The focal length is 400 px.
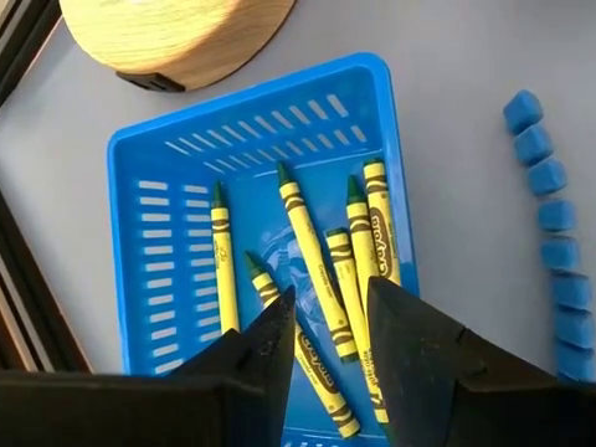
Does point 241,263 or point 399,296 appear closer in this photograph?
point 399,296

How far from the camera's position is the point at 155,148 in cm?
16.4

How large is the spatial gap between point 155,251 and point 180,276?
1.7 cm

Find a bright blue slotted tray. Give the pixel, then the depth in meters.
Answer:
[163,199], 0.178 meters

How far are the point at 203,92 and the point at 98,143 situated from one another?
0.266 ft

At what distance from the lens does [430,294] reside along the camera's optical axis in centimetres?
16.4

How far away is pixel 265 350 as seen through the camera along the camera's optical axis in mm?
65

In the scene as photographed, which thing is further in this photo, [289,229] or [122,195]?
[289,229]

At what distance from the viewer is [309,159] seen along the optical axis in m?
0.182

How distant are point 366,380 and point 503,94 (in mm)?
124

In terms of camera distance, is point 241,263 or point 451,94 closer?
point 451,94

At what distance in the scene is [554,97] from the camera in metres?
0.148

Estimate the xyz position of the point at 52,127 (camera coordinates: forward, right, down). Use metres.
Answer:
(0.260, -0.163, -0.064)

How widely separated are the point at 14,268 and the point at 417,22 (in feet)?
0.907

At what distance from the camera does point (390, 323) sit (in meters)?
0.085

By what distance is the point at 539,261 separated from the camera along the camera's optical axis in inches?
5.85

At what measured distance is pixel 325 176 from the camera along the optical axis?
0.182m

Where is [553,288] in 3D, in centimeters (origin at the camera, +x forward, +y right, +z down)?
(14.0, 8.7, 2.2)
